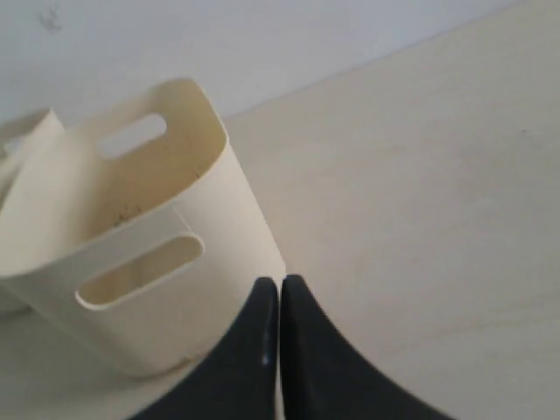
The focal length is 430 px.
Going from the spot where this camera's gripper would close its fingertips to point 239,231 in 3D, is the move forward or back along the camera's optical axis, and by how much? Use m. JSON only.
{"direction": "forward", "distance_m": 0.164}

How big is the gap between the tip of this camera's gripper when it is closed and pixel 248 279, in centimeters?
18.6

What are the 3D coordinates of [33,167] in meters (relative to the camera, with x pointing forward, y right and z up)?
(0.405, -0.228, 0.023)

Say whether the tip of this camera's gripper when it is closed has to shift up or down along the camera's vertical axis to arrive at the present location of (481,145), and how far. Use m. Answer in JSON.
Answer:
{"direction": "up", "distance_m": 0.075}

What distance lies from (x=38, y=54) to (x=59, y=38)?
1.63 inches

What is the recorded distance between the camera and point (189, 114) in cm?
45.1

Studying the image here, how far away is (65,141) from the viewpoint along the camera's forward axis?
43.9 cm

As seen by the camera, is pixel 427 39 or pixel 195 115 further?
pixel 427 39

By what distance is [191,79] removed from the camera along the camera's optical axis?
41.5 cm

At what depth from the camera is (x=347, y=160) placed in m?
0.468

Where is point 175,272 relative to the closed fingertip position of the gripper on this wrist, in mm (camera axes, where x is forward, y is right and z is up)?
(155, -65, -19)

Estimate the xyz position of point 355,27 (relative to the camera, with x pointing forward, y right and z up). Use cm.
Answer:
(63.2, 11.2, 24.0)

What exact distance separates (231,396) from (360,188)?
0.367 m

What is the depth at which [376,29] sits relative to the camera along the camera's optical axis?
635 mm

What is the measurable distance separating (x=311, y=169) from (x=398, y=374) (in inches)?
10.21

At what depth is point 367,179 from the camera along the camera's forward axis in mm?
427

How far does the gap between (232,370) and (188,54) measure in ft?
2.042

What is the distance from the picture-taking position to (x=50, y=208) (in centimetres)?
39.5

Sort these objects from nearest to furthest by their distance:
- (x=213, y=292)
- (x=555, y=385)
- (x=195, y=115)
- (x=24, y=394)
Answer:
1. (x=555, y=385)
2. (x=213, y=292)
3. (x=24, y=394)
4. (x=195, y=115)

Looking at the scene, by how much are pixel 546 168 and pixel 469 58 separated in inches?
9.73

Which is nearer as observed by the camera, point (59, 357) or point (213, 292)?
point (213, 292)

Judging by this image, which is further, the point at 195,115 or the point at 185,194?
the point at 195,115

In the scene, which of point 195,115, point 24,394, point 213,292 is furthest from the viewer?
point 195,115

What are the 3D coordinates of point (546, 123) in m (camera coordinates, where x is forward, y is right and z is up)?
(0.394, 0.242, 0.062)

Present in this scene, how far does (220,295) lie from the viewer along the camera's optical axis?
29.7 cm

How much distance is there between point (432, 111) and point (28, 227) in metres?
0.412

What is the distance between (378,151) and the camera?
458 millimetres
